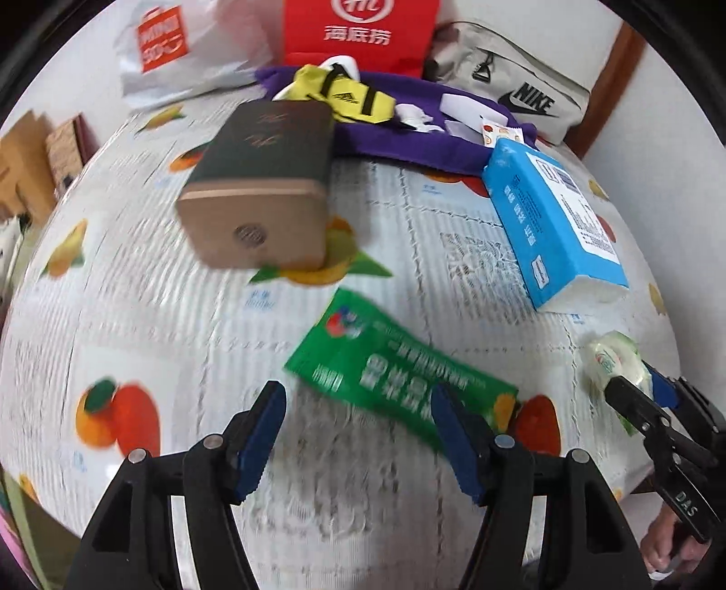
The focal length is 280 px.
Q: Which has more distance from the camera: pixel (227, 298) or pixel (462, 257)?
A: pixel (462, 257)
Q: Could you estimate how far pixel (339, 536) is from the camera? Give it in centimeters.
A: 10.6
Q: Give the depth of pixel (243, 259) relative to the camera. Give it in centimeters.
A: 15.4
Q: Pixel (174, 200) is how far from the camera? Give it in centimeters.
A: 18.1
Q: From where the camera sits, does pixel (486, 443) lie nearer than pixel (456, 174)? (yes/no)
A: yes
